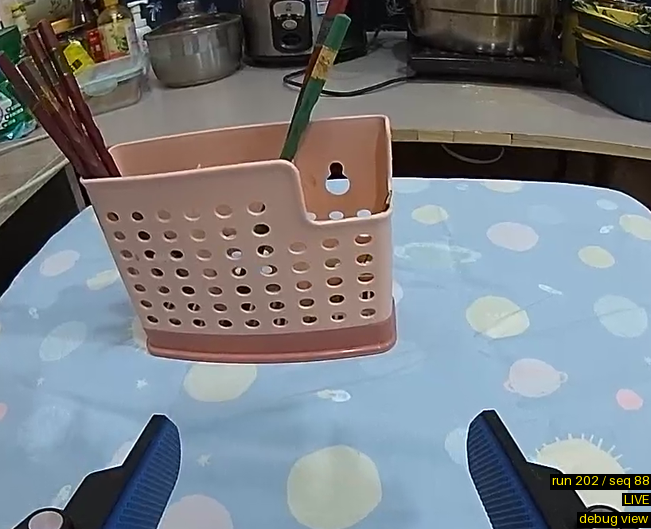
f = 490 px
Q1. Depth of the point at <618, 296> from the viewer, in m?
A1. 0.349

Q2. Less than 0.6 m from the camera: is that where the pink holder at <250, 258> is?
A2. yes

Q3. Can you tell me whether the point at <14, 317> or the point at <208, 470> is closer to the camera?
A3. point at <208, 470>

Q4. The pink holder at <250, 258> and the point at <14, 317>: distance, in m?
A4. 0.283

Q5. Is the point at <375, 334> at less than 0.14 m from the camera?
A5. no

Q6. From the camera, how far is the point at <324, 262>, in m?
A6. 0.292

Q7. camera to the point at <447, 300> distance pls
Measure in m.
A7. 0.368

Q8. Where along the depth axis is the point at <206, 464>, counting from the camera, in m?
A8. 0.269

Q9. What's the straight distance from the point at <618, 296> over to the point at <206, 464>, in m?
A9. 0.332

